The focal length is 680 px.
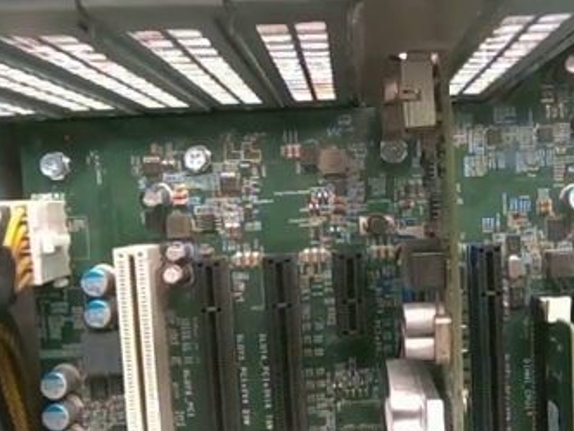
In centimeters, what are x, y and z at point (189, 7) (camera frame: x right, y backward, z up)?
(-1.4, -10.3, 3.0)

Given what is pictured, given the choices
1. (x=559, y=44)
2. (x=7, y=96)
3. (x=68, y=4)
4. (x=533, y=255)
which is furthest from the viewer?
(x=533, y=255)

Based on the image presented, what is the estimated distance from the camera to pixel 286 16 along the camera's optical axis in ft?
0.353

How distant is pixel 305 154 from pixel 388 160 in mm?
25

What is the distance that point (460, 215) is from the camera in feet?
0.668

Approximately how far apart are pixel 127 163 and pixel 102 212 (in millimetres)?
16

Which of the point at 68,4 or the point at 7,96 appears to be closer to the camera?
the point at 68,4

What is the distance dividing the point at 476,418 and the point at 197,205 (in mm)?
107

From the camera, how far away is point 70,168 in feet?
0.705

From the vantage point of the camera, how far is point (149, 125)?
0.698ft

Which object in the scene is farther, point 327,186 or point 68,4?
point 327,186

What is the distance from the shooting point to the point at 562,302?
182 mm

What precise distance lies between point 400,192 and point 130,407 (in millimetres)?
101

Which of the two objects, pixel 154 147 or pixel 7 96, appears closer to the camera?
pixel 7 96

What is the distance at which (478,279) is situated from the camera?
0.651 feet

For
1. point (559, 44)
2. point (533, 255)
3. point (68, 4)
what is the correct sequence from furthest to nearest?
point (533, 255) > point (559, 44) > point (68, 4)

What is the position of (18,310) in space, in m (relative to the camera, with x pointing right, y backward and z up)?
(-0.076, -0.206, -0.028)

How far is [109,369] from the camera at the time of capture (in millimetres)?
210

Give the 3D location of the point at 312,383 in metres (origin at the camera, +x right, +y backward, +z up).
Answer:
(0.008, -0.209, -0.052)

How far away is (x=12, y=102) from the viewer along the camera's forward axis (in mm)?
181

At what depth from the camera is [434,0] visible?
0.101 meters

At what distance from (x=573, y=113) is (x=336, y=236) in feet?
0.268

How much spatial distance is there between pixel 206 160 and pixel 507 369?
0.367 ft
